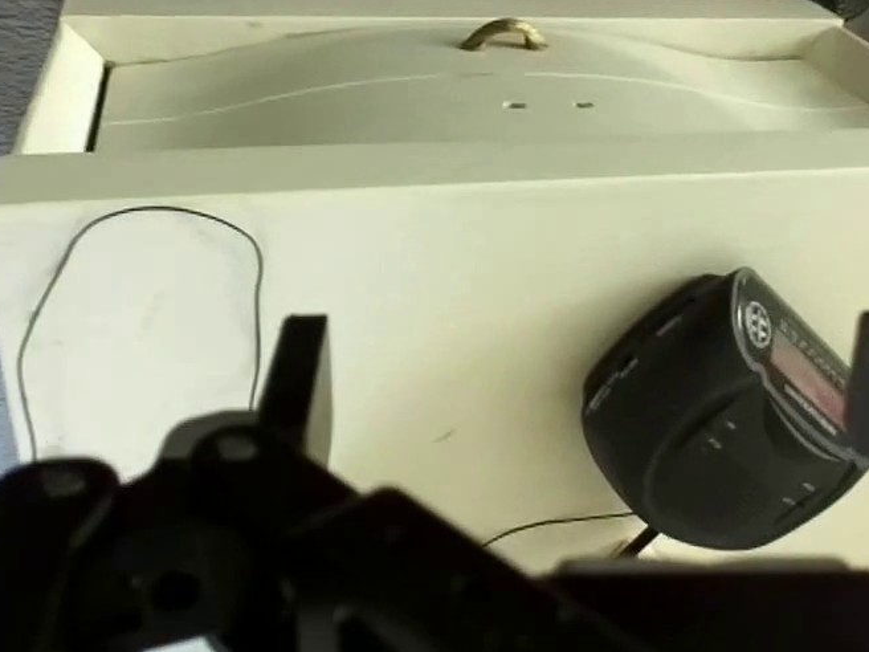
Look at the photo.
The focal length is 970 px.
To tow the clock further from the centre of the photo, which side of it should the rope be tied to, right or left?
right

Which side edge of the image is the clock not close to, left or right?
left

